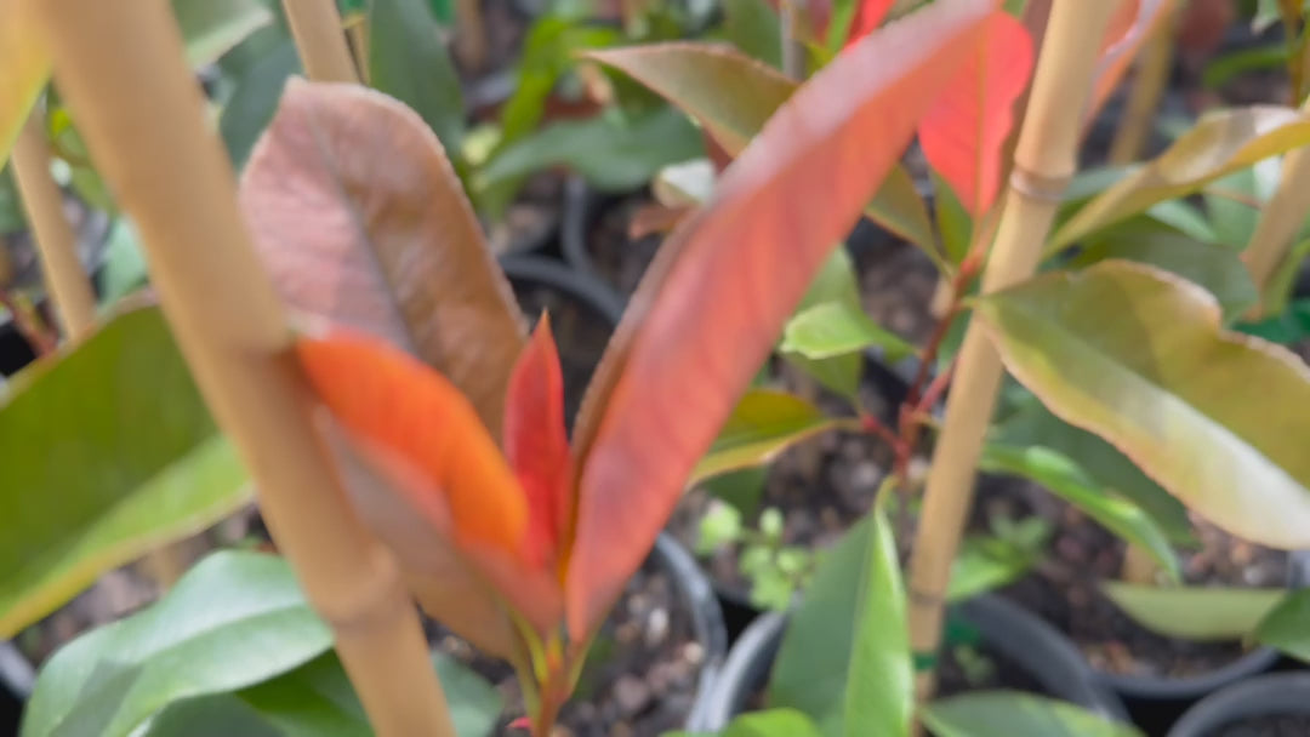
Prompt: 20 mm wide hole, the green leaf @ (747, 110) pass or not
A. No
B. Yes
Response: A

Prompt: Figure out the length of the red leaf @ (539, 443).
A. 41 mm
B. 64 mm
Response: A

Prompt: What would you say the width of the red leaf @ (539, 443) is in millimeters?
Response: 10 mm.

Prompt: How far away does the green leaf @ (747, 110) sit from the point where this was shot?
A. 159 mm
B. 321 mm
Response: B

